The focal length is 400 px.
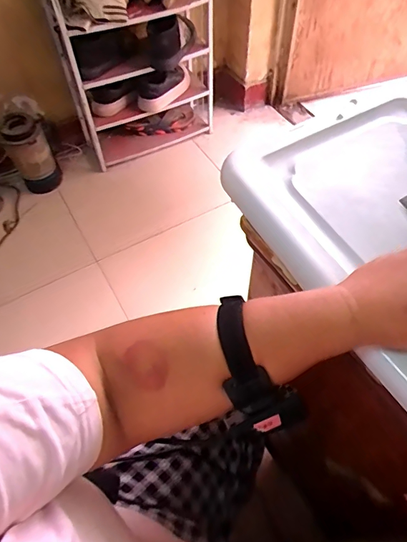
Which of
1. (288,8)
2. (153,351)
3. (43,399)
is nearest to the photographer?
(43,399)

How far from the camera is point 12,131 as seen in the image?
50.73 inches

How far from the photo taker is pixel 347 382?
0.434 m

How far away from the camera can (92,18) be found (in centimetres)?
113.6

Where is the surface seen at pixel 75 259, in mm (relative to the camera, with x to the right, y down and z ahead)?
(-419, -37, 1326)

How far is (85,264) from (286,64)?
1.158 metres

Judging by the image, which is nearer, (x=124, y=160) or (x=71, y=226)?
(x=71, y=226)

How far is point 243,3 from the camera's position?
4.979ft

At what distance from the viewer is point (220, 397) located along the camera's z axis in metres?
0.321

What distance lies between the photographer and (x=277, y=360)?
1.023 ft

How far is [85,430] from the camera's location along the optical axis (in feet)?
0.950

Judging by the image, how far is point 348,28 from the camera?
63.92 inches

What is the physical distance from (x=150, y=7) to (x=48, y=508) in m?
1.357

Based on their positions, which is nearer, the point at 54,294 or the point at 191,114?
the point at 54,294

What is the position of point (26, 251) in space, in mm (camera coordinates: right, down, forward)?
(-593, -67, 1361)

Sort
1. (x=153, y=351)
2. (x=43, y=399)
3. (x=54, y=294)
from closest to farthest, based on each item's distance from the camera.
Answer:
(x=43, y=399) < (x=153, y=351) < (x=54, y=294)

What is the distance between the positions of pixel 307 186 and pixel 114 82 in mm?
1050

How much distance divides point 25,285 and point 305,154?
109.1cm

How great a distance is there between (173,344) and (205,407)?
5.8 centimetres

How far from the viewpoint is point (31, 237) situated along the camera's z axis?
4.544ft

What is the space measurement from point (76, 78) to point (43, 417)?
4.065ft

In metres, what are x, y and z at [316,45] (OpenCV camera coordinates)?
(0.469, -0.937, 1.635)

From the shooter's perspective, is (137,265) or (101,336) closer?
(101,336)
